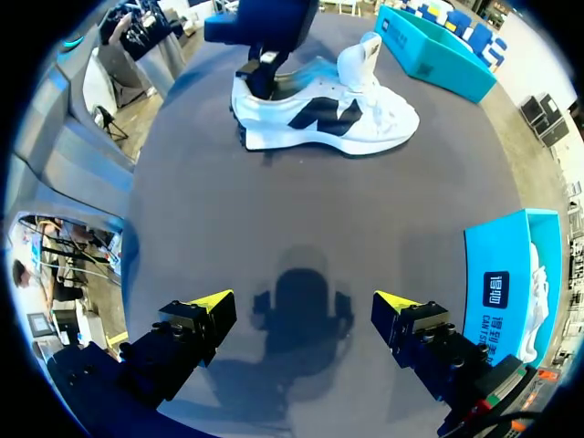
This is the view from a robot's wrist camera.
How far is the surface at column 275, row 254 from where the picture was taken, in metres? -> Approximately 0.249 metres.
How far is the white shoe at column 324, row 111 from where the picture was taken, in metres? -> Approximately 0.208 metres.
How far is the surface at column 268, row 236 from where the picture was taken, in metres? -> Approximately 0.254 metres.
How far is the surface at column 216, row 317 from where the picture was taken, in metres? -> Approximately 0.085 metres.
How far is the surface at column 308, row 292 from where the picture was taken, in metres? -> Approximately 0.239 metres.
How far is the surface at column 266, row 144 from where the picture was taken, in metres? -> Approximately 0.267 metres.
